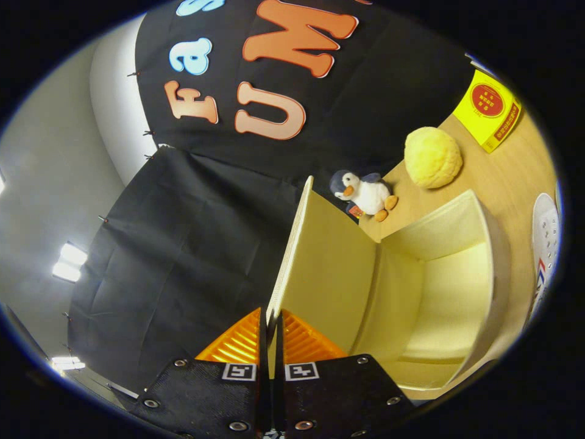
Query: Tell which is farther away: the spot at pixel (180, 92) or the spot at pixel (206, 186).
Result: The spot at pixel (206, 186)
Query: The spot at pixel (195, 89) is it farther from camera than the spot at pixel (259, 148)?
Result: Nope
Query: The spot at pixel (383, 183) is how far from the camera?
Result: Approx. 64.7 cm
